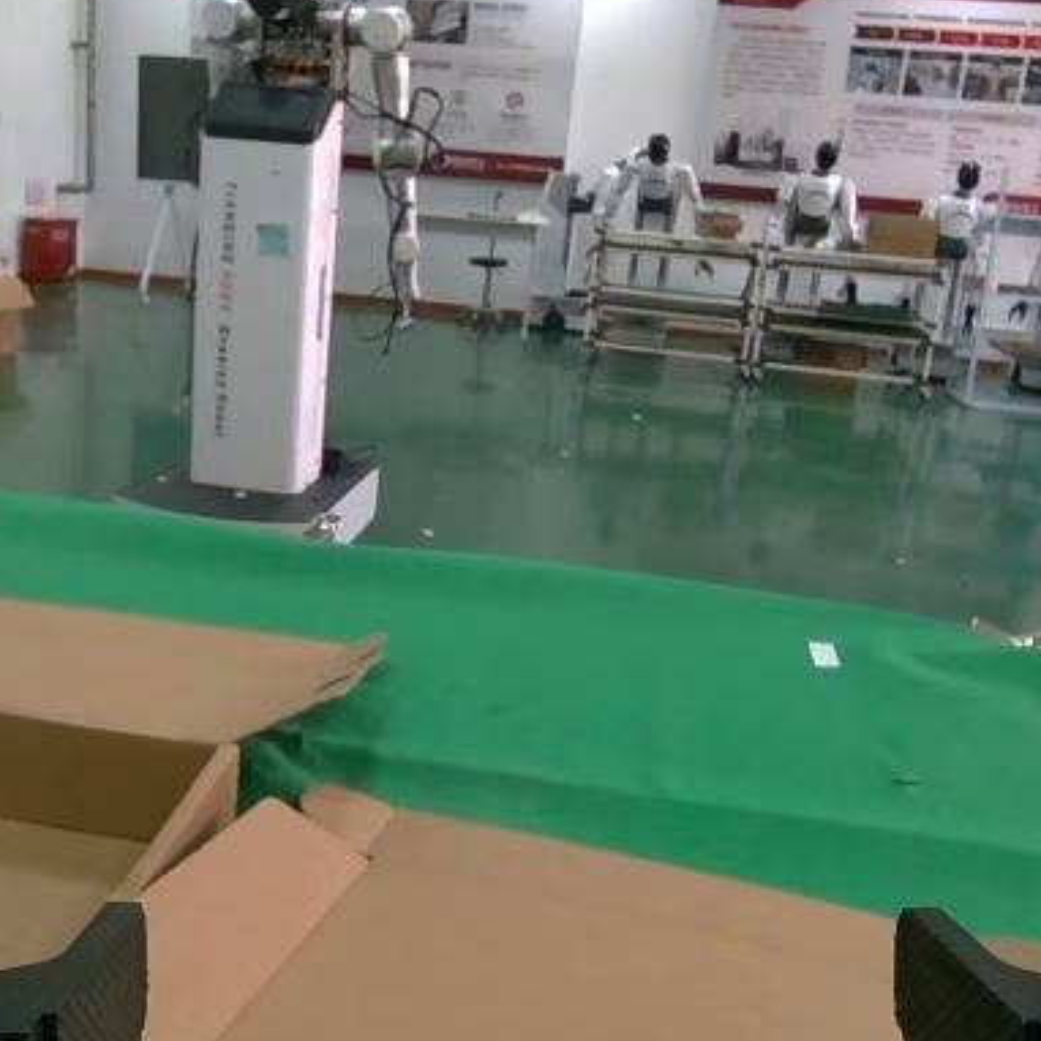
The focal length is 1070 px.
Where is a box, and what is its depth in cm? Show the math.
Position in the image: (897, 235)
Endpoints: (866, 231), (937, 240)
Size in the image = sqrt((937 - 866)^2 + (240 - 231)^2) = 72 px
Physical size: about 35.5 cm
Depth = focal length * physical size / size in the image = 1070 * 35.5 / 72 = 527.6 cm
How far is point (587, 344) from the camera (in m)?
6.094
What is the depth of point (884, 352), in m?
5.745
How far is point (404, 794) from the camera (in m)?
0.511
